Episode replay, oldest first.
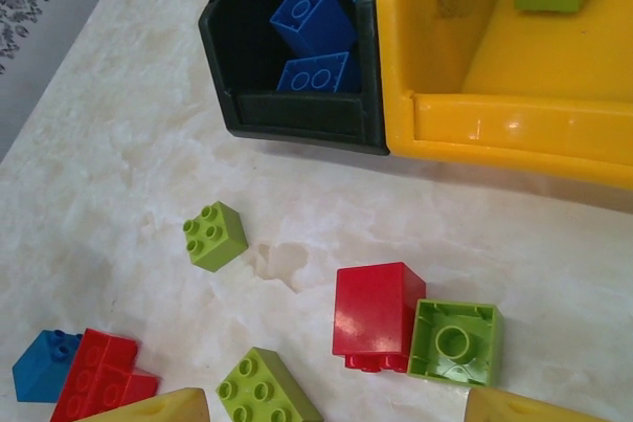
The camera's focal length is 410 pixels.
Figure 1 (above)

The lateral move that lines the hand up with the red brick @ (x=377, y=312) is 0.7 inches to the right.
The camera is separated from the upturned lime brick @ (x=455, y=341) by 6.6 inches.
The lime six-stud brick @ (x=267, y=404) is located 4.5 inches from the end effector's fingertips.
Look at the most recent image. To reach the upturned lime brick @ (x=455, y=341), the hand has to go right.
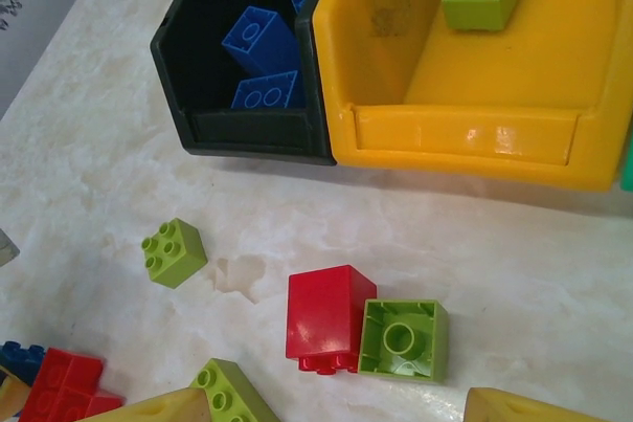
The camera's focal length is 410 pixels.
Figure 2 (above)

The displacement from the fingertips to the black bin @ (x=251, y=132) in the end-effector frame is 1.9 inches to the left, 1.3 inches up and 6.8 inches forward.
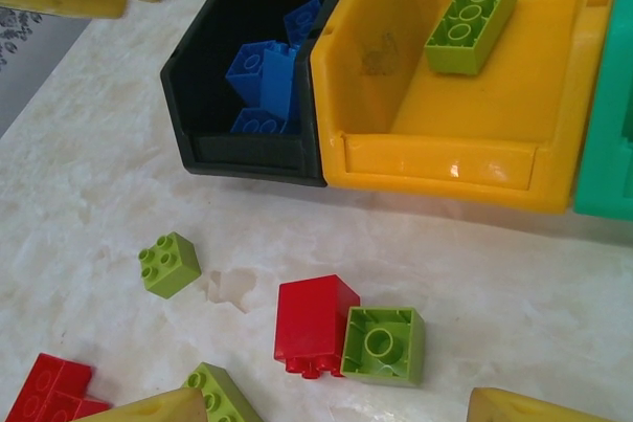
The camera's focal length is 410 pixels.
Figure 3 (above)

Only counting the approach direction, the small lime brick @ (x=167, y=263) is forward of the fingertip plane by 6.6 inches.
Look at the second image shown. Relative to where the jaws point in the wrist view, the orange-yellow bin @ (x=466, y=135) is 1.7 inches up.
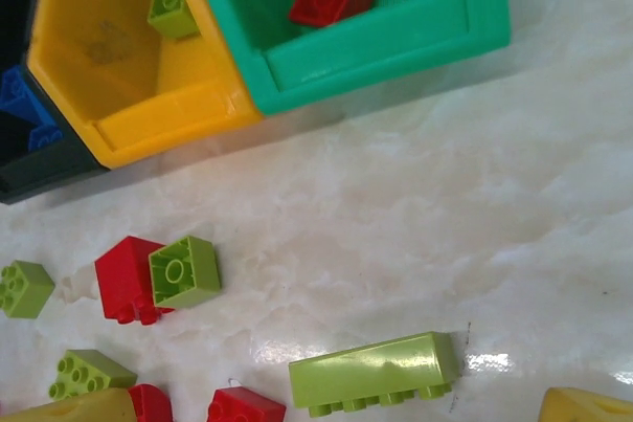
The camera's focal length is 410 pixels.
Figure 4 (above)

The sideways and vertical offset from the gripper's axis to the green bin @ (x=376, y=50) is 0.7 inches to the right and 2.9 inches up.
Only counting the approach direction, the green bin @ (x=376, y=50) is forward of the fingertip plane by 5.2 inches.
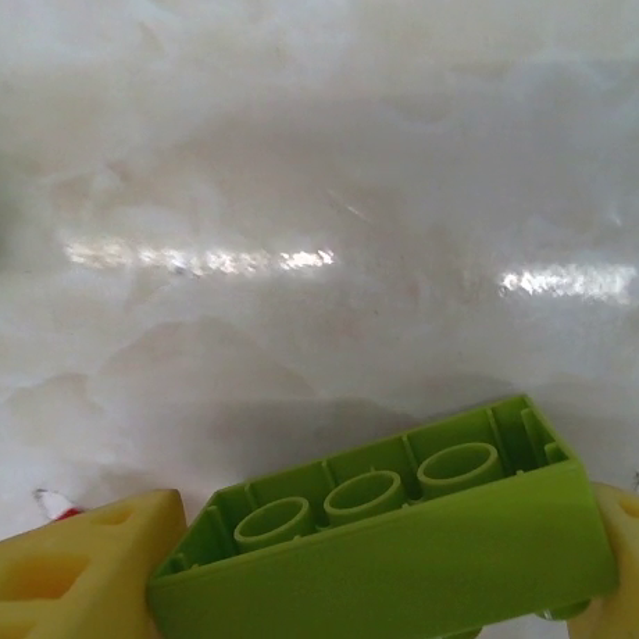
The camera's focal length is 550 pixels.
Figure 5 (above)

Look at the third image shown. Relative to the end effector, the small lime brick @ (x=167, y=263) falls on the left.
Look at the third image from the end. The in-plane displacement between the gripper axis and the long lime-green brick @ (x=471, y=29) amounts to 3.2 inches to the right and 3.4 inches up.
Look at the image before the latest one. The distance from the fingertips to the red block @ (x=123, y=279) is 7.2 inches.
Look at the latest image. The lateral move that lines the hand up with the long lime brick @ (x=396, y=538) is 0.2 inches to the right.
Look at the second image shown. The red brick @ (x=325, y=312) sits 7.0 inches from the camera.
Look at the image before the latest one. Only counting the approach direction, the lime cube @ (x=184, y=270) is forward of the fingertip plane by 5.1 inches.
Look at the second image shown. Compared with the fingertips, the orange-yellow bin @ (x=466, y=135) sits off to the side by 2.1 inches to the right.
